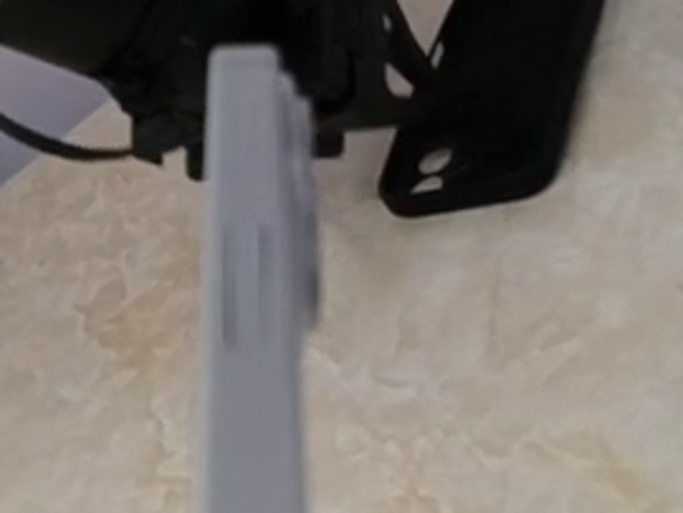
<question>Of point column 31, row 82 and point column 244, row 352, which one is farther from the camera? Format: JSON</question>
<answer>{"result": "point column 31, row 82"}</answer>
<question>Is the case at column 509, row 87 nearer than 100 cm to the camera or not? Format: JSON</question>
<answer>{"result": true}</answer>
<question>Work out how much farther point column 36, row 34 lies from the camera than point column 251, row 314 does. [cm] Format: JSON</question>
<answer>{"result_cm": 29.0}</answer>
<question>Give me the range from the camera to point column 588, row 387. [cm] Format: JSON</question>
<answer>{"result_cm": 40.9}</answer>
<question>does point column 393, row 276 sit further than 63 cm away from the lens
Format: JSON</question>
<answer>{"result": false}</answer>
